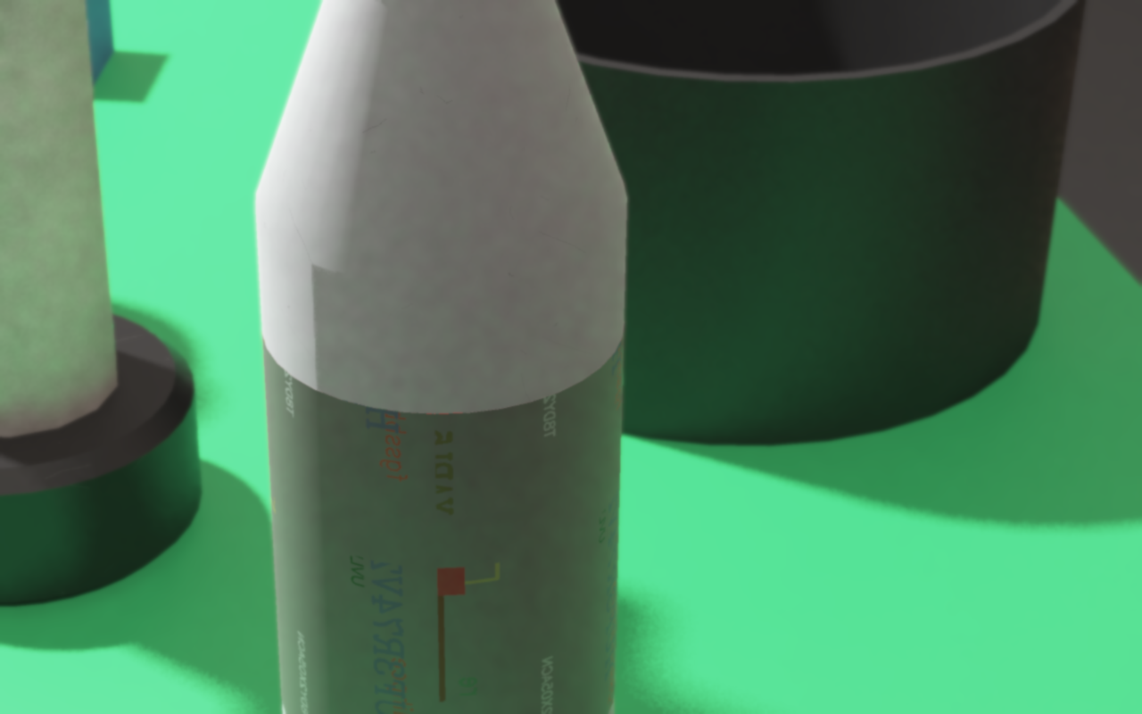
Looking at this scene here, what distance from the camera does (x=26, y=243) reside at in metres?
0.534

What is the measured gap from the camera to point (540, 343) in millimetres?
410

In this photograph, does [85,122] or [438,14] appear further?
[85,122]

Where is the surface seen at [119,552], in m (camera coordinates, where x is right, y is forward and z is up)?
(-0.096, 0.561, -0.042)

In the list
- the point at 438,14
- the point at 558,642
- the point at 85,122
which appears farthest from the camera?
the point at 85,122

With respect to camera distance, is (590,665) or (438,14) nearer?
(438,14)

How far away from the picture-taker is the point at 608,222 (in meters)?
0.414

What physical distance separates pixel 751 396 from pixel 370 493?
207 millimetres

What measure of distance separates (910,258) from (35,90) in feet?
0.670

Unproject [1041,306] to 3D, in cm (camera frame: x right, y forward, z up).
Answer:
(12.2, 68.2, 1.3)

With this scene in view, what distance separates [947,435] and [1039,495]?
32mm

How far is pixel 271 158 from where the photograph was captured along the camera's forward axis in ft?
1.370

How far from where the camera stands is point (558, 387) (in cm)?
41.7

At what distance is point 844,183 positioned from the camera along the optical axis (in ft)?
1.924

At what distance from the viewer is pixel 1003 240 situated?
62.2 centimetres

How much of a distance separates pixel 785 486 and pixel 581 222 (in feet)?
0.687

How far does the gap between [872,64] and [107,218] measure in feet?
0.708

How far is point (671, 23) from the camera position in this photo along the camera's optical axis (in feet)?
2.429

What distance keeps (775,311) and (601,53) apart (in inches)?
6.35

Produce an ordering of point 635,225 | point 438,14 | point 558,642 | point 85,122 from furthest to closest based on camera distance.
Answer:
point 635,225
point 85,122
point 558,642
point 438,14

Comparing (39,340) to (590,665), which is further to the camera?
(39,340)

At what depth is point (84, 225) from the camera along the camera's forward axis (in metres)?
0.544

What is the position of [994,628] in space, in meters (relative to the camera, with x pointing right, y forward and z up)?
(0.090, 0.559, -0.058)
